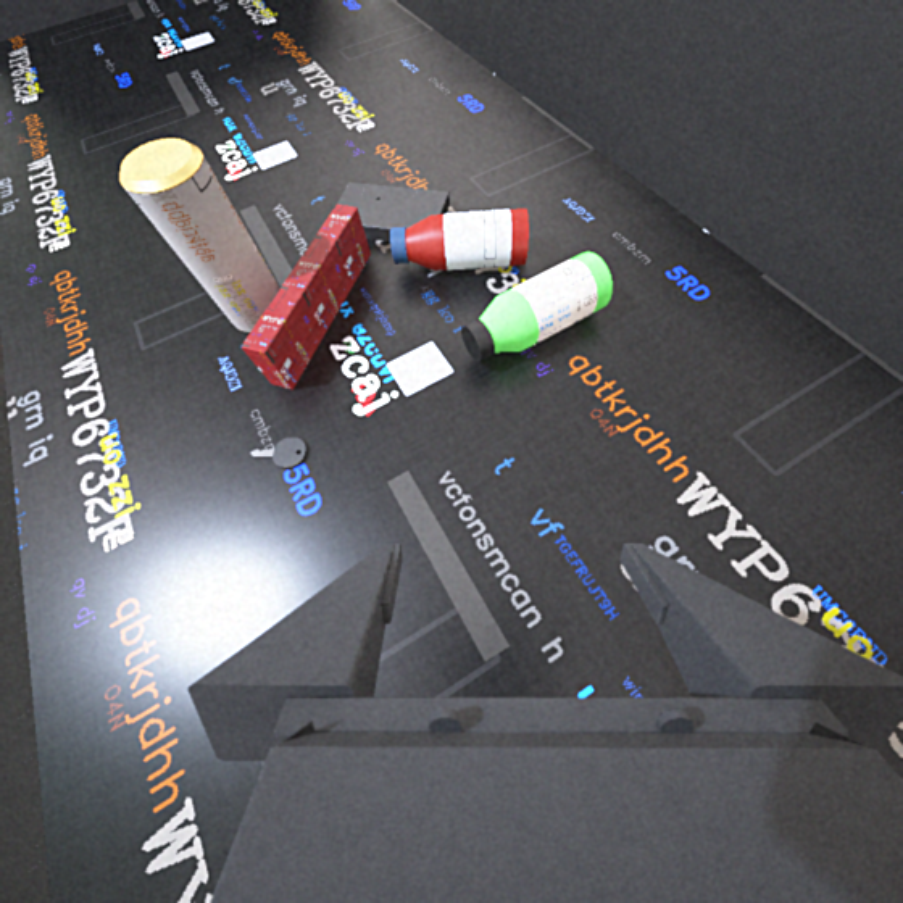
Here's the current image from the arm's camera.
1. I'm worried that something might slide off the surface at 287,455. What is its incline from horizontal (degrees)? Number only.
1
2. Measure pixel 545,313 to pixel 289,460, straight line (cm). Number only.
23
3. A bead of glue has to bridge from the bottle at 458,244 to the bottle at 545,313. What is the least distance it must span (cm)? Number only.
3
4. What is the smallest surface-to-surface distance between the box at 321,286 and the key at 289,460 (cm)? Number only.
5
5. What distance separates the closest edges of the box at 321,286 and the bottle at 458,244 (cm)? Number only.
3
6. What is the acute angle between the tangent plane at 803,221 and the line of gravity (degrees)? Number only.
0
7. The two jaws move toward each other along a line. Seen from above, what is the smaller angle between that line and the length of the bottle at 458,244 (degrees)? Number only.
1
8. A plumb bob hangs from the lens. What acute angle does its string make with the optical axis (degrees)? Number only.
25
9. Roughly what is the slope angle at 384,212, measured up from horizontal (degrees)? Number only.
0
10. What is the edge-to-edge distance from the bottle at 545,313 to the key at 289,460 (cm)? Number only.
15
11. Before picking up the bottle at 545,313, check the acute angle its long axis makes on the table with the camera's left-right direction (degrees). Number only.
31
